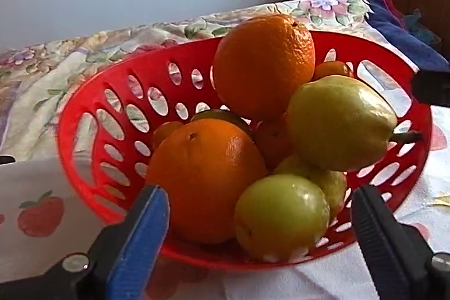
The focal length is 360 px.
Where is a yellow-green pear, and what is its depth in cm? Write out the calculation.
Position in the image: (340, 120)
Opposite edges: (289, 103), (387, 144)
Size in pixels = √((387 - 289)² + (144 - 103)²) = 106 px
Physical size ≈ 6.4 cm
Depth = focal length × physical size / size in pixels = 360 × 6.4 / 106 = 21.7 cm
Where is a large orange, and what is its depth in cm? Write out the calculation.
Position in the image: (264, 68)
Opposite edges: (228, 106), (296, 21)
Size in pixels = √((296 - 228)² + (106 - 21)²) = 109 px
Physical size ≈ 8.3 cm
Depth = focal length × physical size / size in pixels = 360 × 8.3 / 109 = 27.4 cm
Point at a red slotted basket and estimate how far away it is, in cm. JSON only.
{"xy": [101, 97], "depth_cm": 25.2}
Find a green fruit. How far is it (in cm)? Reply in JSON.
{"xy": [282, 222], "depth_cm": 17.3}
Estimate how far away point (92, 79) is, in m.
0.25
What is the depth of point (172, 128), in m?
0.28
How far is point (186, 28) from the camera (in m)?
1.13
